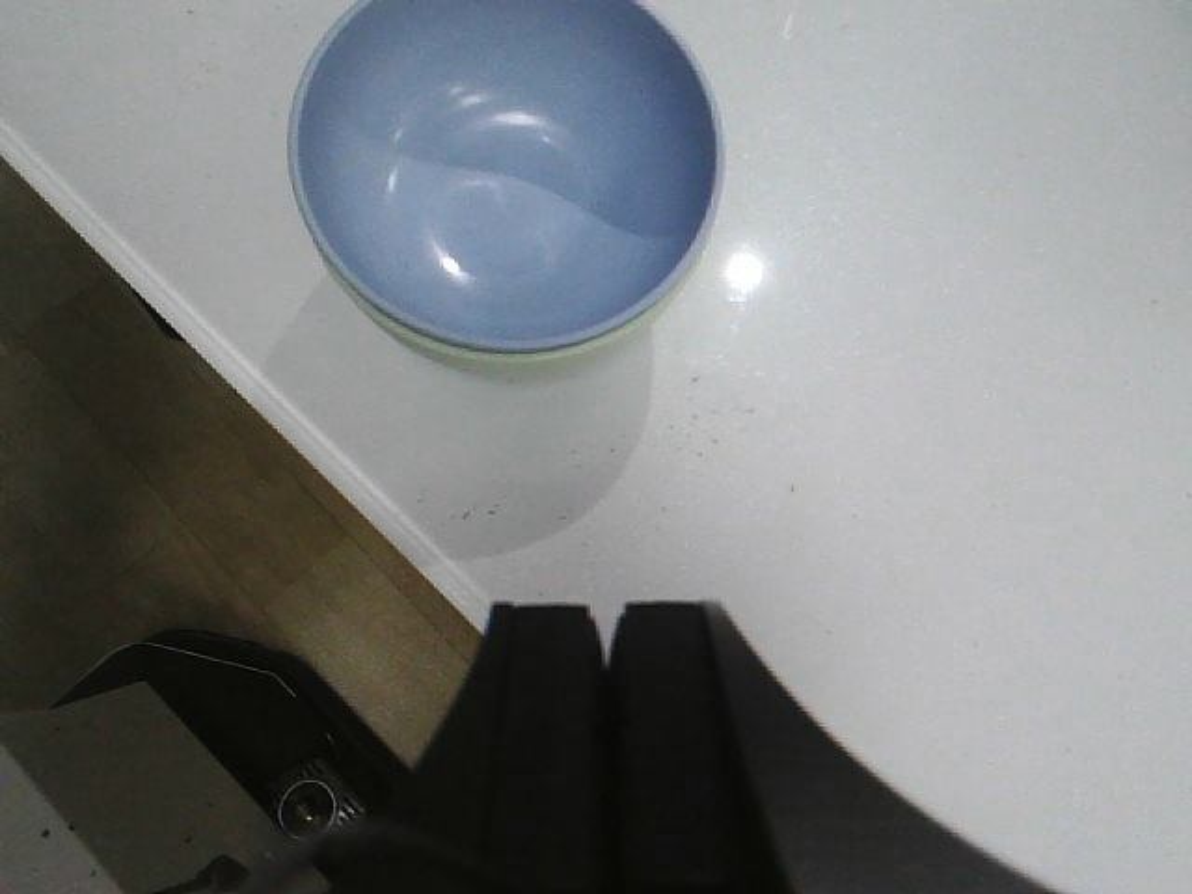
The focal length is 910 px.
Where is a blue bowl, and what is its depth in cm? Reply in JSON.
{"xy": [503, 159], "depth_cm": 34.9}
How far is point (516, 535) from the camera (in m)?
0.32
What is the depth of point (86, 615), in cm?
101.8
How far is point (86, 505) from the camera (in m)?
1.06
